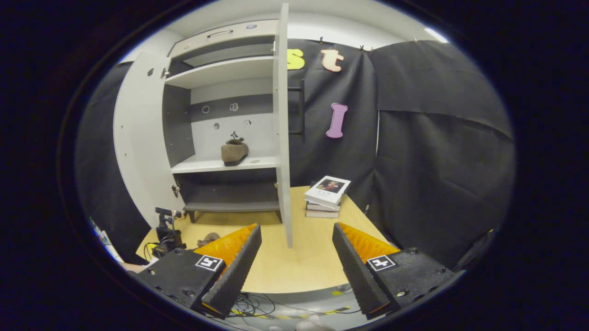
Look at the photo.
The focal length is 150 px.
The distance from the camera to the counter seen at (x=303, y=258) comes out to 0.443 m.
The distance from the camera to the slipper seen at (x=233, y=151) comes out to 0.496 m.
The distance from the camera to the books seen at (x=325, y=196) comes out to 0.701 m.
The distance from the camera to the shelf seen at (x=216, y=163) comes out to 0.537 m.
